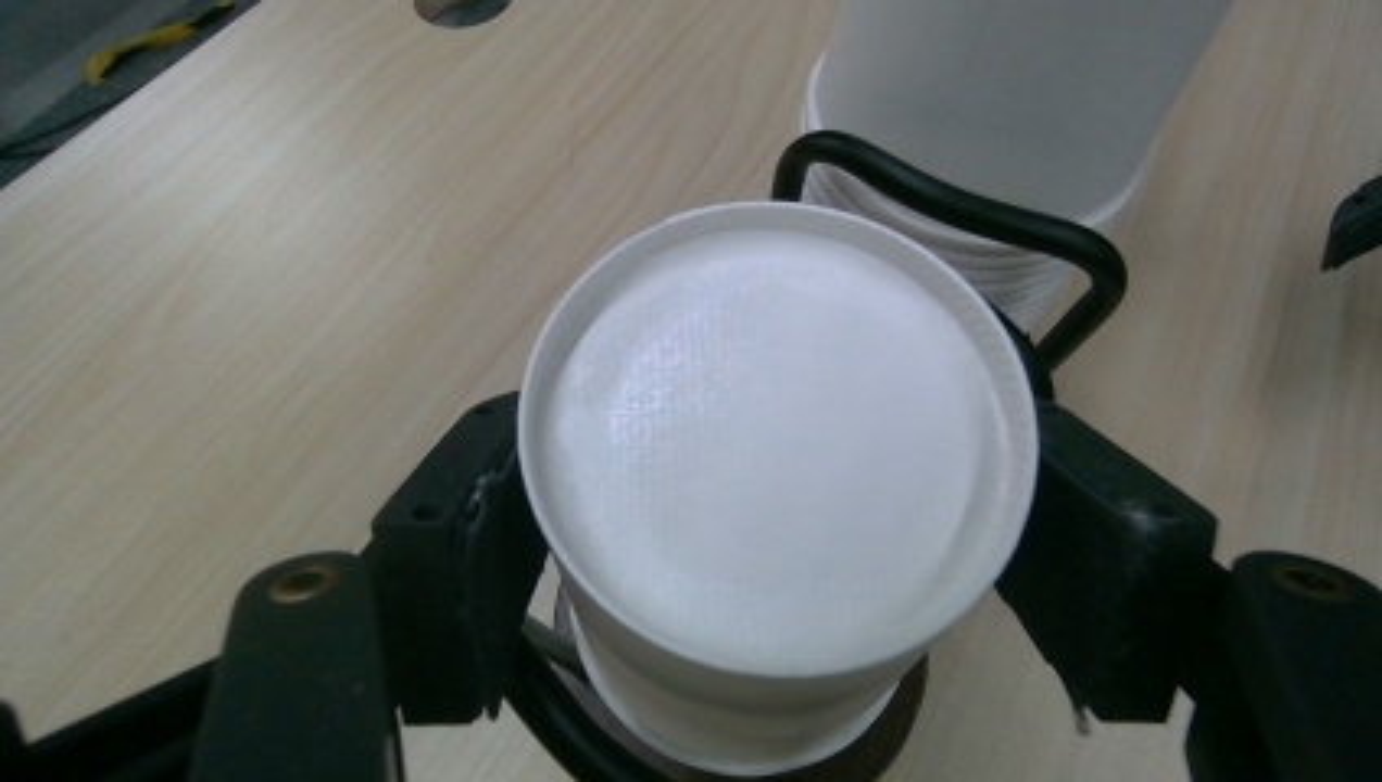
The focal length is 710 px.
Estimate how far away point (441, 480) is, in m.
0.077
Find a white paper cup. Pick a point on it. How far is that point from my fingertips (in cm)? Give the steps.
Where the fingertips would meet: pixel (752, 438), depth ~ 11.4 cm
White paper cup: pixel (780, 421), depth ~ 7.7 cm
Ahead = object depth - fingertip depth = 7.7 - 11.4 = -3.7 cm
Right of the fingertips ~ 0.0 cm
Down from the fingertips ~ -0.4 cm
Total distance = sqrt(ahead**2 + right**2 + down**2) = sqrt((-3.7)**2 + 0.0**2 + (-0.4)**2) = 3.7 cm
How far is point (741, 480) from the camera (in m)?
0.074
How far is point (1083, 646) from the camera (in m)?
0.074
